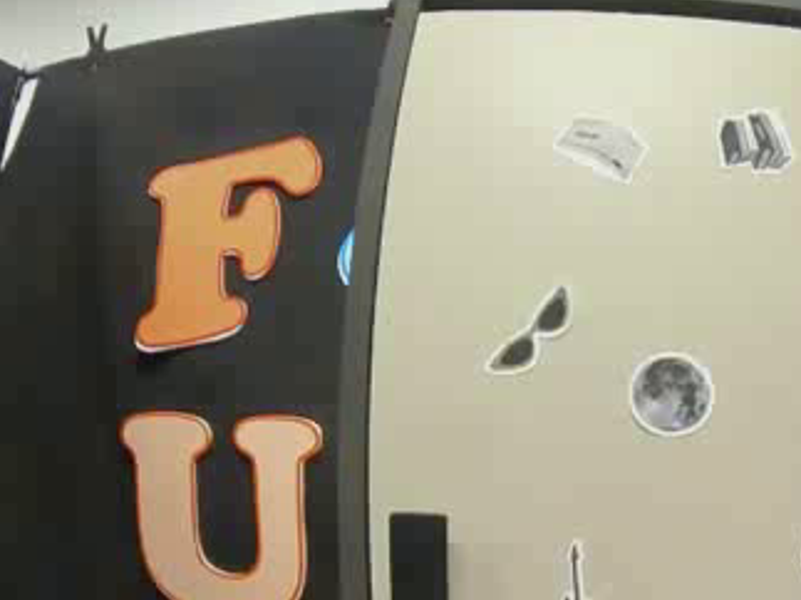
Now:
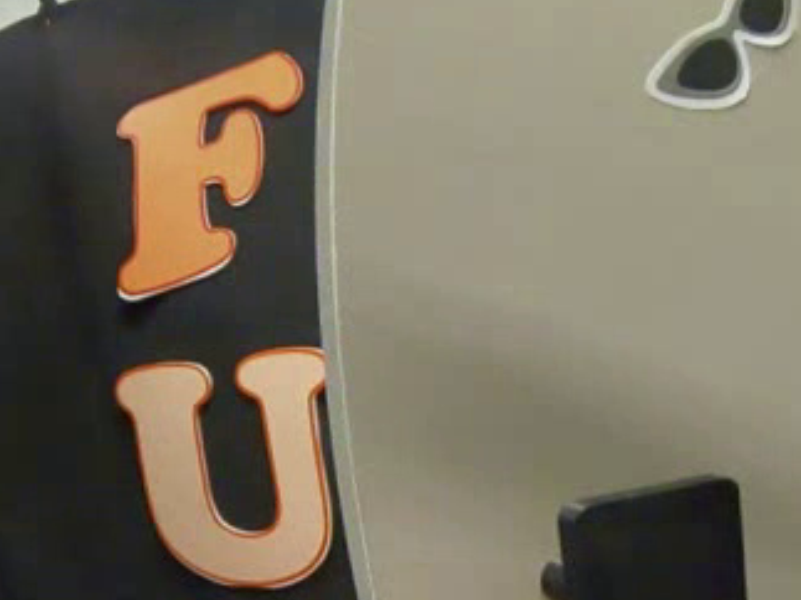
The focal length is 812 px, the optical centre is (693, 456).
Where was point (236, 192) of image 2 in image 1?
[252, 266]
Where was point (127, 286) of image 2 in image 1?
[144, 337]
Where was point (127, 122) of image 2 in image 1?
[158, 182]
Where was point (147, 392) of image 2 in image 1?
[150, 436]
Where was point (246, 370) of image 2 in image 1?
[244, 430]
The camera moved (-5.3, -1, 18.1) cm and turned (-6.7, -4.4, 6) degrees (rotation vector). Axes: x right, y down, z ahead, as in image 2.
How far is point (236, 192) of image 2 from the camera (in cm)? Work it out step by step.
Same point in image 1: (252, 266)
Lens distortion: too large to triangulate
Depth ≈ 69.6 cm
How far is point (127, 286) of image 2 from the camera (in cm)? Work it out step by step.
Same point in image 1: (144, 337)
Lens distortion: too large to triangulate
Depth ≈ 70.1 cm
